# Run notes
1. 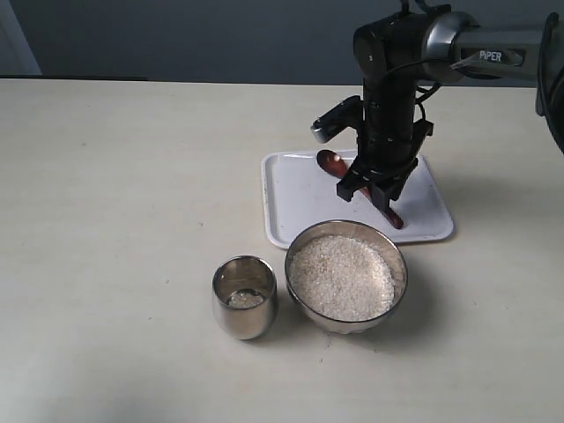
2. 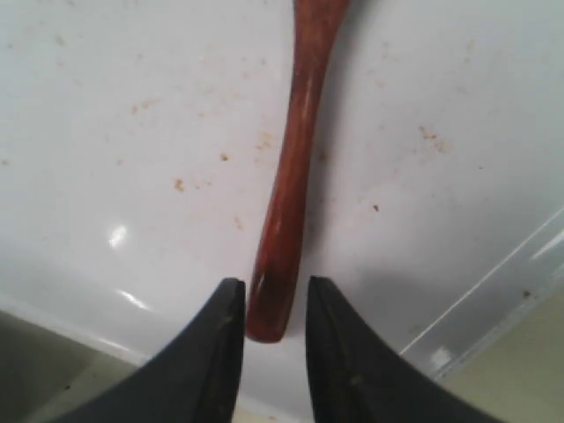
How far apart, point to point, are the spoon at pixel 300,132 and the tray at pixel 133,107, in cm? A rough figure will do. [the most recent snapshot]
5cm
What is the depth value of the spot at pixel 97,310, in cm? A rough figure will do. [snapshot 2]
15cm
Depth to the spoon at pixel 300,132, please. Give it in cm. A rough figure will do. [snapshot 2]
12cm
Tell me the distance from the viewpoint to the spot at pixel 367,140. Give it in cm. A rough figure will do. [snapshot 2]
13cm
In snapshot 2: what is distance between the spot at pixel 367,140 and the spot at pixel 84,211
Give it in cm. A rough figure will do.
9cm
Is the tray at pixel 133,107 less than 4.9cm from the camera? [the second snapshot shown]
Nope
